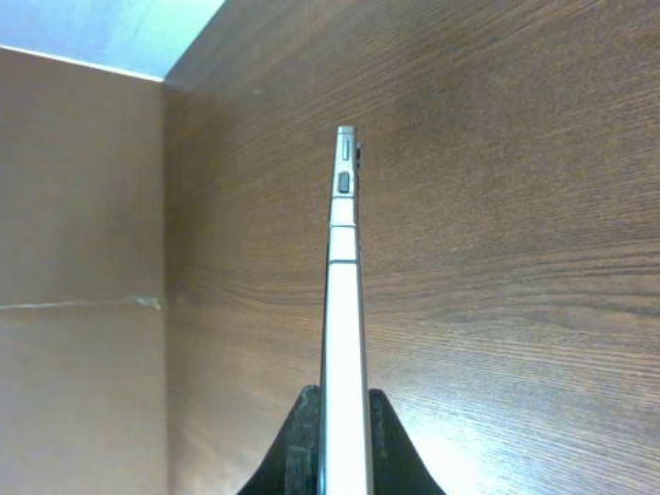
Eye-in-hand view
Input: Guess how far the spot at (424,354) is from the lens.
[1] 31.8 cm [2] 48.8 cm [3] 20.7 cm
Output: 1
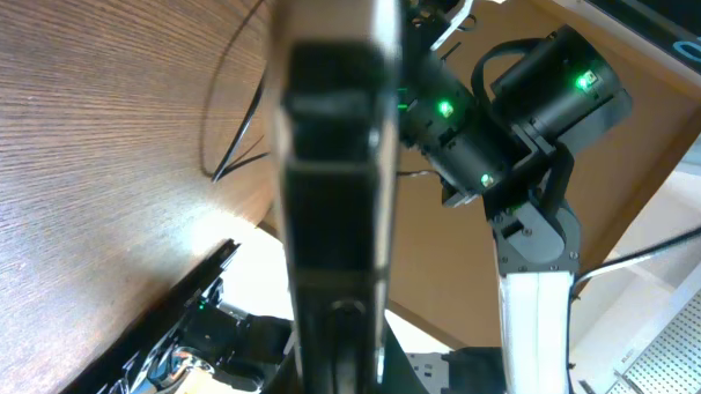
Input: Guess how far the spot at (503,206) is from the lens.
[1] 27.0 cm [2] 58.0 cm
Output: 1
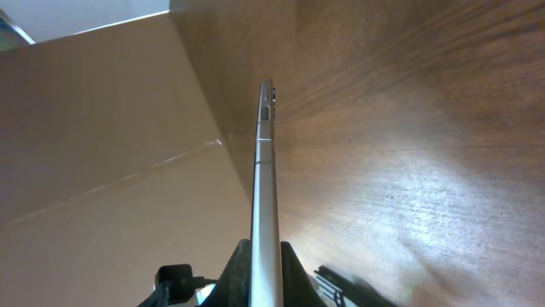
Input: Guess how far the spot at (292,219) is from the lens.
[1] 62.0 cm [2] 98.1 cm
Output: 1
